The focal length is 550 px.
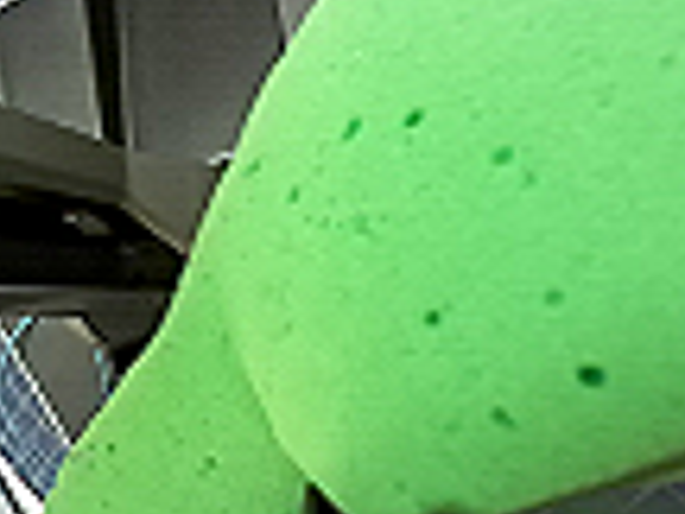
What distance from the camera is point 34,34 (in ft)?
1.676

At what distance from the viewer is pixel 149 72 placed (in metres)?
0.506

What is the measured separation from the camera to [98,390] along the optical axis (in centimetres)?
49.4

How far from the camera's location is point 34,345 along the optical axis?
0.515 metres

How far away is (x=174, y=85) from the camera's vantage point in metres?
0.493

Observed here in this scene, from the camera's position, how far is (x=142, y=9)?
1.692ft

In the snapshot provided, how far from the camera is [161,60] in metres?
0.502

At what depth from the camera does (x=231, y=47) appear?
47.2cm

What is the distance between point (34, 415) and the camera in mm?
920
